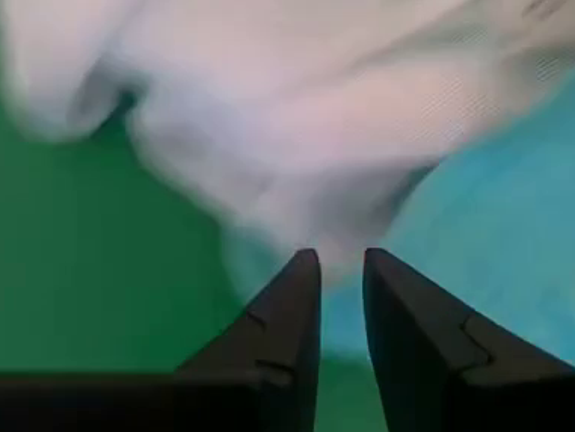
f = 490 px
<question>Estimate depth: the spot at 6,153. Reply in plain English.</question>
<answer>18.5 cm.</answer>
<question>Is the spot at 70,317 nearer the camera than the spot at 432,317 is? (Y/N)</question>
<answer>N</answer>
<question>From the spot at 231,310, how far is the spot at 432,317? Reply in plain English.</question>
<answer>roughly 11.6 cm</answer>
